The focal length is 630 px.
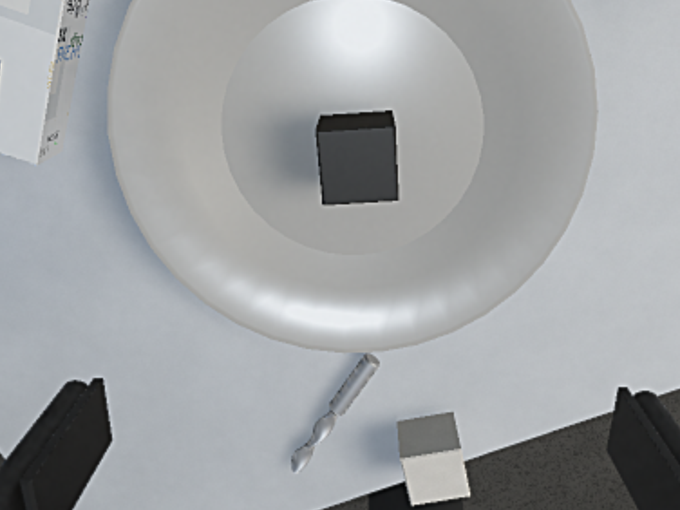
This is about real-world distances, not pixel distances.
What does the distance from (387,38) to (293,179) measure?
0.082 m

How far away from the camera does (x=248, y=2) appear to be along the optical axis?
0.280 metres

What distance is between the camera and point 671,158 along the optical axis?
0.309 m

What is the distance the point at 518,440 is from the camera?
1.250 feet

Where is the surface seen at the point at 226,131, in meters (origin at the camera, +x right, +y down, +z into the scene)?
(-0.055, -0.061, 0.308)

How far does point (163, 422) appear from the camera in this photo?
0.384m

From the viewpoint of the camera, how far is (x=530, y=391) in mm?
367

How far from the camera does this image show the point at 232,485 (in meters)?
0.402

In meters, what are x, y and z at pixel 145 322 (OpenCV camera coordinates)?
(-0.109, 0.038, 0.357)

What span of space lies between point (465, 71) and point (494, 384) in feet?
0.590

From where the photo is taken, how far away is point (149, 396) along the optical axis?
0.377 metres

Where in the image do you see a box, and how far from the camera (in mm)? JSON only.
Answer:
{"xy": [9, 44], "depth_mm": 272}

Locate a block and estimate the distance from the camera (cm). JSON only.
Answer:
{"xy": [357, 158], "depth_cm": 27.5}

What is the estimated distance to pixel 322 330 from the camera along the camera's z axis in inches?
13.06

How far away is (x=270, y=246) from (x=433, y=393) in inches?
5.17

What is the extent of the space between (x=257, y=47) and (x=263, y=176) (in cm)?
6.2

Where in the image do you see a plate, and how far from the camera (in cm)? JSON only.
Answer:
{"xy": [349, 44], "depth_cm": 28.9}

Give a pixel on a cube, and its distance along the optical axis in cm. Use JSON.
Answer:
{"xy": [433, 458], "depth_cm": 34.5}
